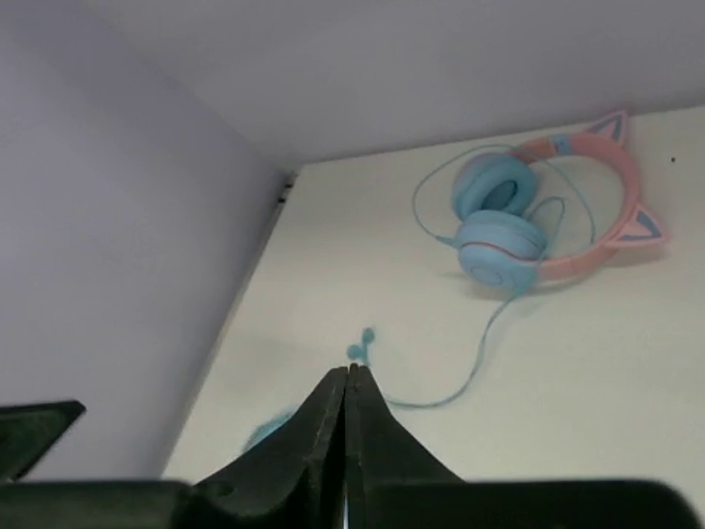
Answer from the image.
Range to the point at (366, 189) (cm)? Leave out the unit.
83.2
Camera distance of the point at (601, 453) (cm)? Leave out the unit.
44.8
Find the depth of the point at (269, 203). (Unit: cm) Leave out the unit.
102.4
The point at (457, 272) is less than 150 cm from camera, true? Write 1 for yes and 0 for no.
1
